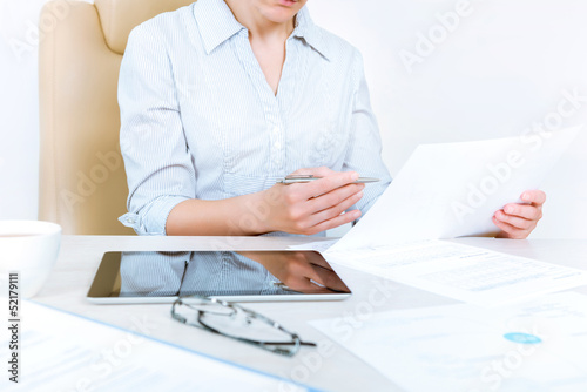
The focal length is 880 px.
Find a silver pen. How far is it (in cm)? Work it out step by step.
Position in the image: (314, 178)
Endpoints: (277, 180), (378, 180)
Size in pixels = 378 − 277 = 101 px
True size ≈ 11.7 cm
Distance = focal length × true size / size in pixels = 880 × 11.7 / 101 = 101.9 cm
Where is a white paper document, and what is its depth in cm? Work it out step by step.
Position in the image: (457, 188)
Endpoints: (330, 249), (577, 134)
Size in pixels = √((577 − 330)² + (249 − 134)²) = 272 px
True size ≈ 32.2 cm
Distance = focal length × true size / size in pixels = 880 × 32.2 / 272 = 104.2 cm
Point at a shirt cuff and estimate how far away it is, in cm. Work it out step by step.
Position in the image: (152, 216)
Endpoints: (127, 227), (187, 197)
Size in pixels = √((187 − 127)² + (227 − 197)²) = 67 px
True size ≈ 9.0 cm
Distance = focal length × true size / size in pixels = 880 × 9.0 / 67 = 118.2 cm
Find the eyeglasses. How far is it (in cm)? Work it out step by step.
Position in the image: (236, 324)
Endpoints: (174, 303), (315, 346)
Size in pixels = √((315 − 174)² + (346 − 303)²) = 147 px
True size ≈ 12.4 cm
Distance = focal length × true size / size in pixels = 880 × 12.4 / 147 = 74.2 cm
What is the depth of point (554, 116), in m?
1.63
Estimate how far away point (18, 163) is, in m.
1.62
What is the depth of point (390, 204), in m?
0.98
